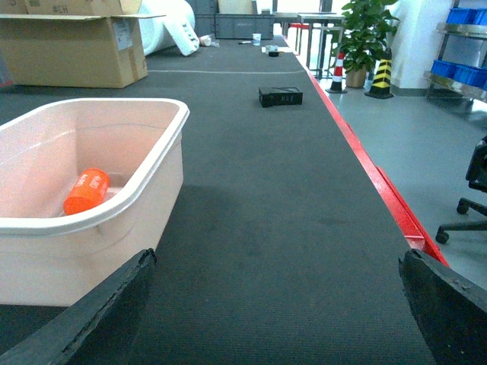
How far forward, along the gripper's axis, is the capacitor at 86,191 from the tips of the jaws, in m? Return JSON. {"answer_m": 0.312}
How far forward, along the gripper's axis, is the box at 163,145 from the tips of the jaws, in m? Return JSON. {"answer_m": 0.250}
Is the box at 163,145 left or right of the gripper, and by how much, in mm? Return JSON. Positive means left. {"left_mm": 110}
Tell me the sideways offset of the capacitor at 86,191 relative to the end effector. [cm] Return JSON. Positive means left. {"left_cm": 25.7}
